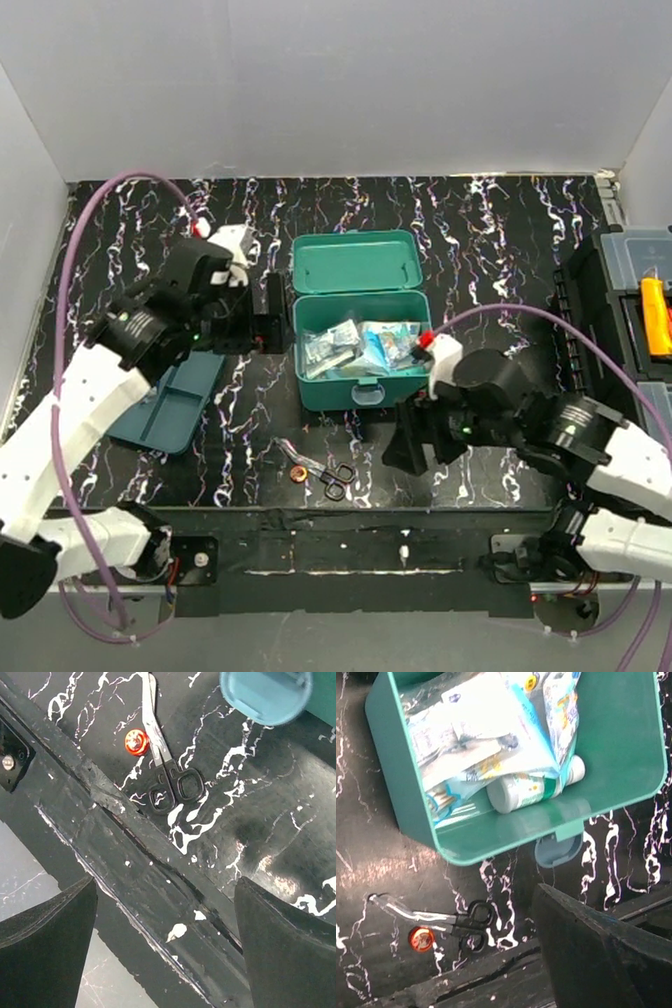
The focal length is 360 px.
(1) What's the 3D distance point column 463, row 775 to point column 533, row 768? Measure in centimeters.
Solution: 6.2
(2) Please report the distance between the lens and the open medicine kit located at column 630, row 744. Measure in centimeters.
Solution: 35.4
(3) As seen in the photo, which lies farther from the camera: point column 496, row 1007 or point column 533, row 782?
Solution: point column 496, row 1007
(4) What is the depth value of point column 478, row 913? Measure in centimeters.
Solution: 40.6
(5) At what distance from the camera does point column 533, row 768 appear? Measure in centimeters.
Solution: 32.8
